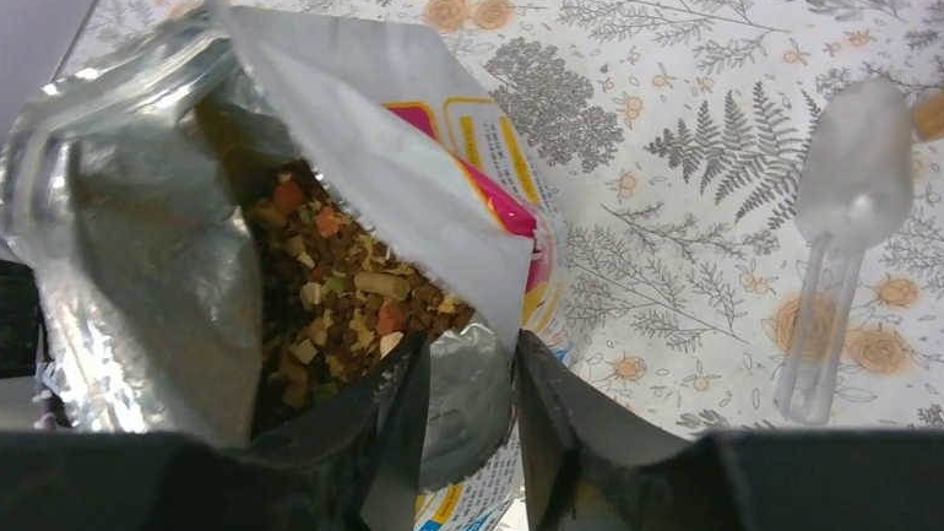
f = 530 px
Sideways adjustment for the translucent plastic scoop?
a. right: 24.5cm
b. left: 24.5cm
a.
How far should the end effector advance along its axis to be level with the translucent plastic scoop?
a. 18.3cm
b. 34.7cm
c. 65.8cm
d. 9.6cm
a.
